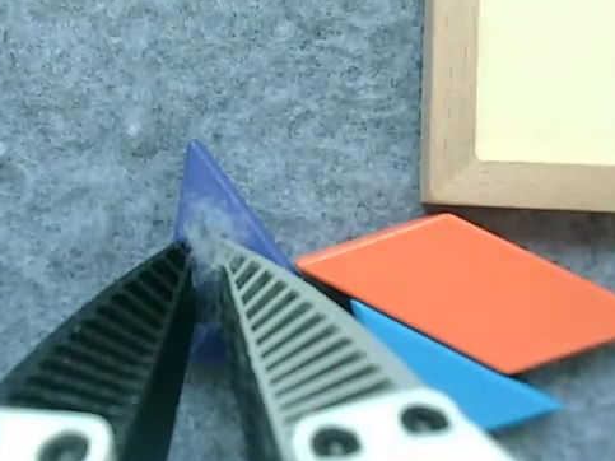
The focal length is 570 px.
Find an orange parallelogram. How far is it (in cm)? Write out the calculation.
Position in the image: (501, 304)
Edges: (449, 345), (500, 239)
Apparent size = √((500 − 449)² + (345 − 239)²) = 118 px
Actual size ≈ 2.4 cm
Depth = focal length × actual size / apparent size = 570 × 2.4 / 118 = 11.6 cm
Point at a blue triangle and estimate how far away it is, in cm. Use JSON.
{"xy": [494, 400], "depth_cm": 11.7}
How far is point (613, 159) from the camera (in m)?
0.124
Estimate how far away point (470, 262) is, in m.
0.119
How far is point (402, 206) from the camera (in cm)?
12.9
